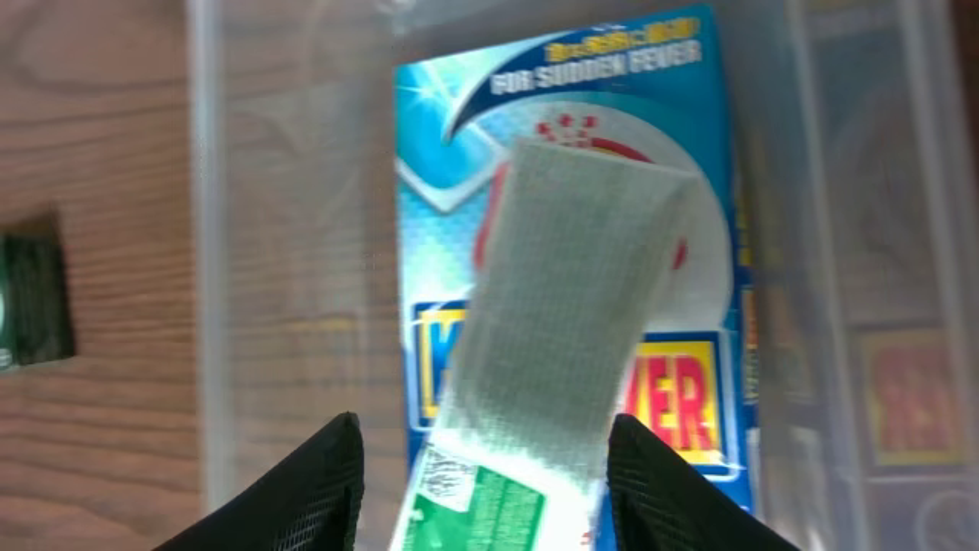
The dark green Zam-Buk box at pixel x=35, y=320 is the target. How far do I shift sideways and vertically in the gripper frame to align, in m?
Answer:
0.209 m to the left and 0.044 m down.
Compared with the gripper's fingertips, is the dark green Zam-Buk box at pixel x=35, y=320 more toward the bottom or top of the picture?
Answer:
Top.
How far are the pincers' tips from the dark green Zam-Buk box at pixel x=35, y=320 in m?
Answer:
Roughly 0.248 m.
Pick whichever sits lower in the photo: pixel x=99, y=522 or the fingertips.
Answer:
Pixel x=99, y=522.
